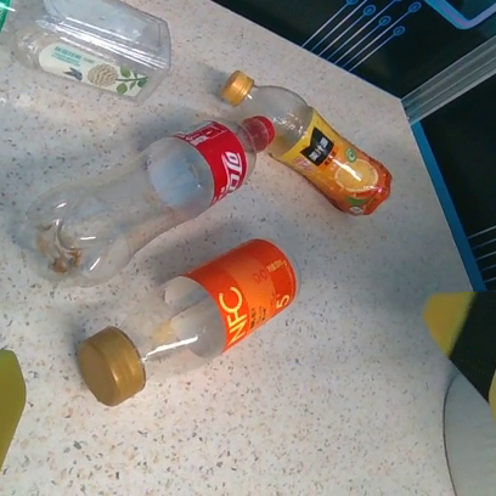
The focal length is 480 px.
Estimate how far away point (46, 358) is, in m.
0.268
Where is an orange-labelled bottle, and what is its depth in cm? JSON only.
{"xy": [202, 313], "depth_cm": 28.4}
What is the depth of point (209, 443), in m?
0.309
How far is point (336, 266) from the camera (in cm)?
48.3
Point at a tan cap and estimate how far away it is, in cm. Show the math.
Pixel: (110, 361)
Edges: (94, 336), (129, 397)
Size in the image = sqrt((129 - 94)**2 + (397 - 336)**2) = 70 px
Actual size ~ 3.8 cm
Depth = focal length * actual size / size in the image = 480 * 3.8 / 70 = 26.1 cm
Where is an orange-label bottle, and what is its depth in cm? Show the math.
Pixel: (251, 282)
Edges: (228, 251), (265, 321)
Size in the image = sqrt((265 - 228)**2 + (321 - 251)**2) = 79 px
Actual size ~ 5.4 cm
Depth = focal length * actual size / size in the image = 480 * 5.4 / 79 = 32.8 cm
